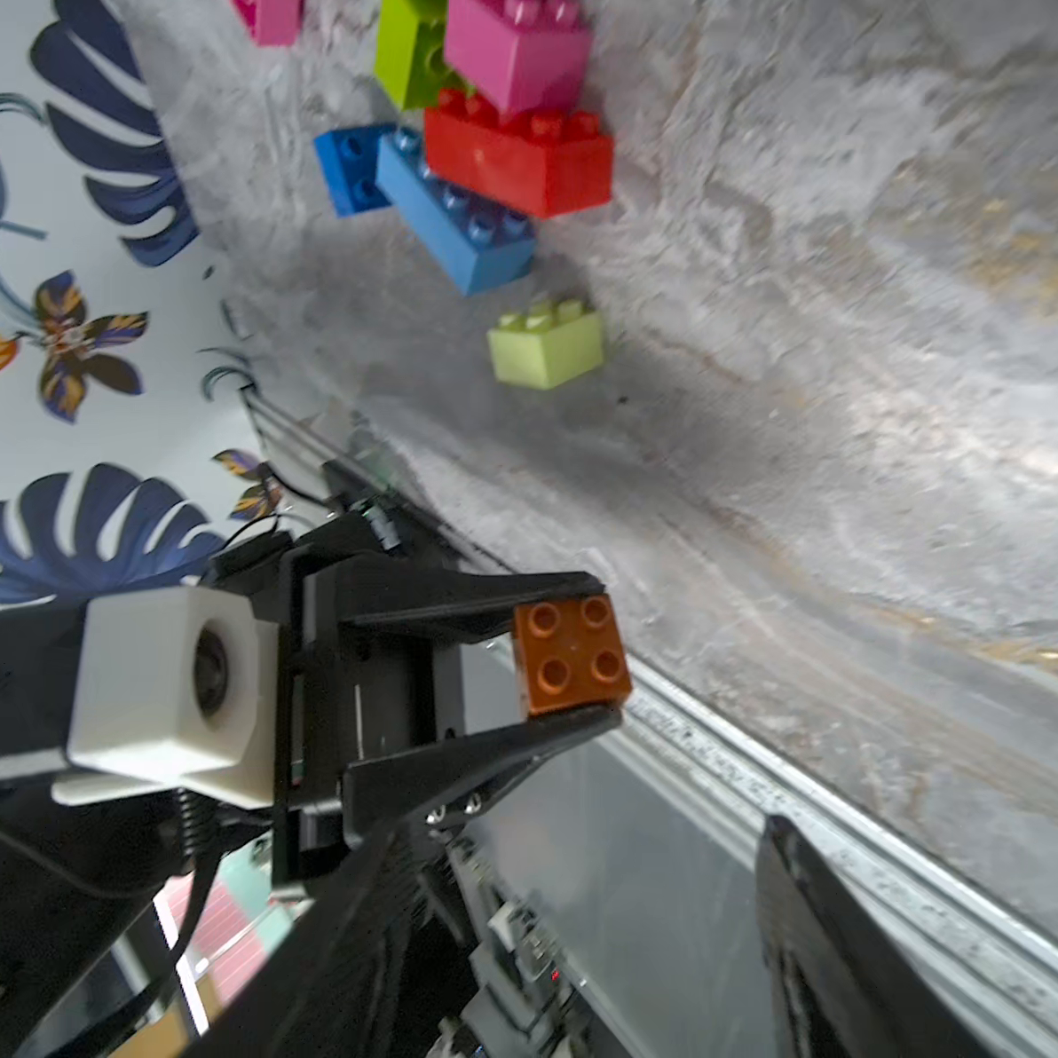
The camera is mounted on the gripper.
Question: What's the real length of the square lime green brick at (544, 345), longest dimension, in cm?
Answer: 4.4 cm

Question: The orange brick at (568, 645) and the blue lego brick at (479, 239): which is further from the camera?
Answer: the blue lego brick

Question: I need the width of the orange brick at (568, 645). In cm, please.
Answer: 3.2 cm

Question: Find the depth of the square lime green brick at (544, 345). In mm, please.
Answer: 218 mm

